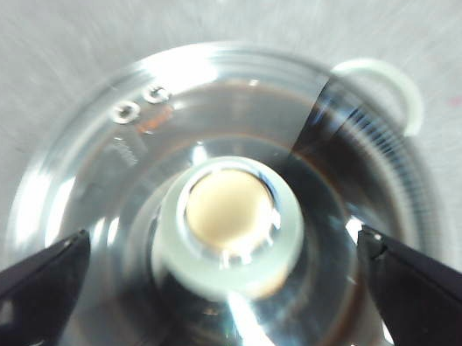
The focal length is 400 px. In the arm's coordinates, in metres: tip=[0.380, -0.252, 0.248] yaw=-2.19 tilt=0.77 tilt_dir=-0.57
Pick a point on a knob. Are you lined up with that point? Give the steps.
Knob: at (227, 229)
Going straight down, the gripper lands at: (229, 263)
Offset right in the image ≈ -0.001 m
Offset up in the image ≈ 0.013 m
Image right, in the arm's axes = (cos(yaw), sin(yaw)) = (cos(-2.19), sin(-2.19)) = (-0.580, -0.814)
Image up, in the arm's axes = (-sin(yaw), cos(yaw)) = (0.814, -0.580)
Move = offset right × image right + offset up × image up = -0.001 × (-0.580, -0.814) + 0.013 × (0.814, -0.580) = (0.011, -0.007) m
New position = tip + move = (0.380, -0.252) + (0.011, -0.007) = (0.391, -0.259) m
Distance to move = √(0.011² + (-0.007)²) = 0.013 m
Lined up (within 0.02 m)? 0.013 < 0.02, so yes
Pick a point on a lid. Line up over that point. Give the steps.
Lid: at (94, 168)
Going straight down, the gripper lands at: (229, 263)
Offset right in the image ≈ -0.088 m
Offset up in the image ≈ 0.070 m
Image right, in the arm's axes = (cos(yaw), sin(yaw)) = (cos(-2.19), sin(-2.19)) = (-0.580, -0.814)
Image up, in the arm's axes = (-sin(yaw), cos(yaw)) = (0.814, -0.580)
Move = offset right × image right + offset up × image up = -0.088 × (-0.580, -0.814) + 0.070 × (0.814, -0.580) = (0.108, 0.031) m
New position = tip + move = (0.380, -0.252) + (0.108, 0.031) = (0.488, -0.221) m
Distance to move = √(0.108² + 0.031²) = 0.112 m
Lined up before moving (within 0.02 m)? 0.112 ≥ 0.02, so no
